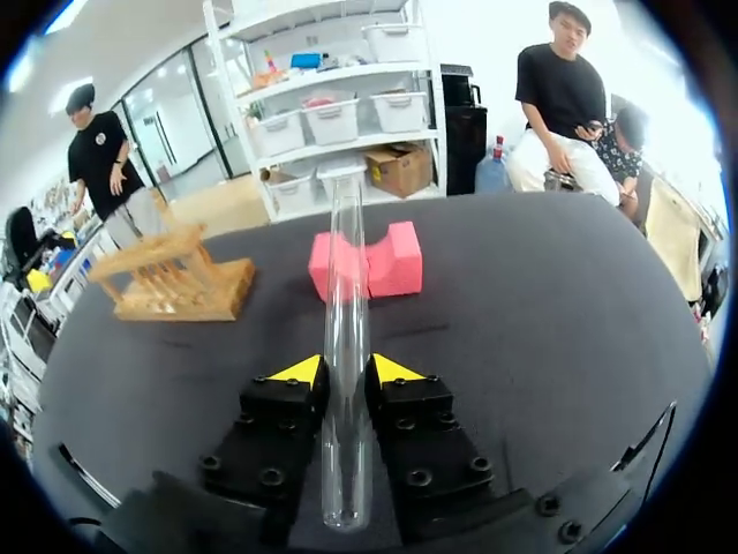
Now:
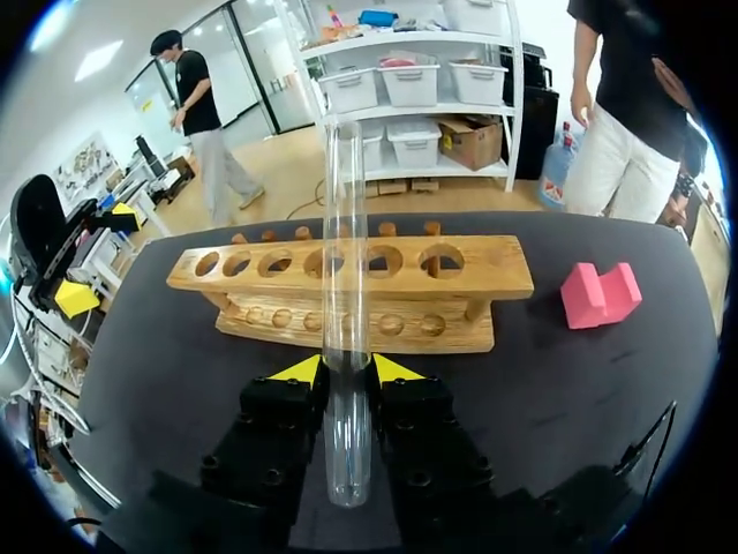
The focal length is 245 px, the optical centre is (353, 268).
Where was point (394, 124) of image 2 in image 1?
[325, 162]
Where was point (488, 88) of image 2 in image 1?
[407, 114]
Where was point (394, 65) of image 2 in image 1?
[316, 105]
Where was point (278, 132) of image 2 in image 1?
[231, 177]
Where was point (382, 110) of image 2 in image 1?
[308, 150]
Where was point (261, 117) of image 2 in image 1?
[215, 162]
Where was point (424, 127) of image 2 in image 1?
[352, 161]
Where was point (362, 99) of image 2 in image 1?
[290, 141]
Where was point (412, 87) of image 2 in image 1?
[333, 124]
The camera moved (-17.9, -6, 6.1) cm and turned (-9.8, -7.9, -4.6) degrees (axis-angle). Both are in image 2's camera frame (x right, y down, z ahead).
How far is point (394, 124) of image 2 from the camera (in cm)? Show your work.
Same point in image 1: (325, 162)
Lens distortion: too large to triangulate
Depth by eye ≈ 133.3 cm
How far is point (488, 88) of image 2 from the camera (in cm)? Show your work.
Same point in image 1: (407, 114)
Lens distortion: too large to triangulate
Depth by eye ≈ 83.4 cm
